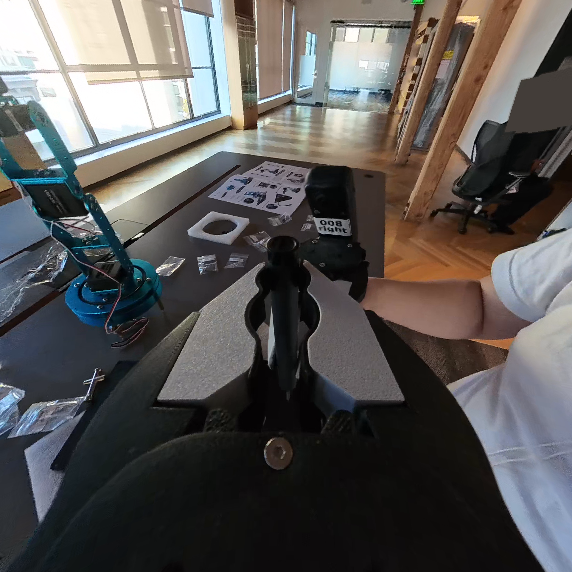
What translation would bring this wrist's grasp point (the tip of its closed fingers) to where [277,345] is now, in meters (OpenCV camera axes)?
(-0.005, 0.055, 0.012)

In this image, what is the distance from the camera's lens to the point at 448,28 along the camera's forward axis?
3.269m

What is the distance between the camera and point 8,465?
0.260 metres

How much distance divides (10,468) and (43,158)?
162.61 inches

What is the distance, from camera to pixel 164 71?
13.699 ft

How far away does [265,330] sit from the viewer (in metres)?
0.397

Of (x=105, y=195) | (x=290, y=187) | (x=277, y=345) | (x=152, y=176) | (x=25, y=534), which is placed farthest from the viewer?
(x=152, y=176)

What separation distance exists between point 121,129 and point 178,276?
4692 mm

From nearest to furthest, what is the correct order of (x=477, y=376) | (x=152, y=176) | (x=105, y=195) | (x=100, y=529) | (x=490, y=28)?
1. (x=100, y=529)
2. (x=477, y=376)
3. (x=490, y=28)
4. (x=105, y=195)
5. (x=152, y=176)

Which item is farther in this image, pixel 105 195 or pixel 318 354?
pixel 105 195

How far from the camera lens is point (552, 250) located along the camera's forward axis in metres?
0.273

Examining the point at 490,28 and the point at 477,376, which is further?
the point at 490,28

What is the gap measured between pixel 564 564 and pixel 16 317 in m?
0.713

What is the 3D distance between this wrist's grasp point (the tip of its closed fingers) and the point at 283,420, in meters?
0.228

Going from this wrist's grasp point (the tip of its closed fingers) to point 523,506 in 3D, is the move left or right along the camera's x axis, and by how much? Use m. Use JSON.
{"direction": "right", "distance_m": 0.207}

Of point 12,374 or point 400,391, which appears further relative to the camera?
point 12,374

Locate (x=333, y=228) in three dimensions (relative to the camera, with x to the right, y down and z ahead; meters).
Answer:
(0.052, -0.063, 0.264)

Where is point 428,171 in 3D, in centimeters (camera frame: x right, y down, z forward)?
(148.9, -119.9, 251.2)

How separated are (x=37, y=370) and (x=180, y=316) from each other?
0.640 feet

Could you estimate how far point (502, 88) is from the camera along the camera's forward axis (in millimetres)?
4054

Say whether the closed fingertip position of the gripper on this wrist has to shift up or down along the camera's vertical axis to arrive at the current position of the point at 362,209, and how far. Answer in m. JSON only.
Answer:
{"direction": "up", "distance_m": 0.221}

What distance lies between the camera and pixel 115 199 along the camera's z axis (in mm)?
3040

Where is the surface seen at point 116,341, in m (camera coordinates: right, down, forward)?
(-0.266, 0.088, 0.377)

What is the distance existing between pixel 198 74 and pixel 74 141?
3.186 m

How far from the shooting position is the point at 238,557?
38 mm

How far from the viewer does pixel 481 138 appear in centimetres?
242.9

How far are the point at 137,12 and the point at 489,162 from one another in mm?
5165
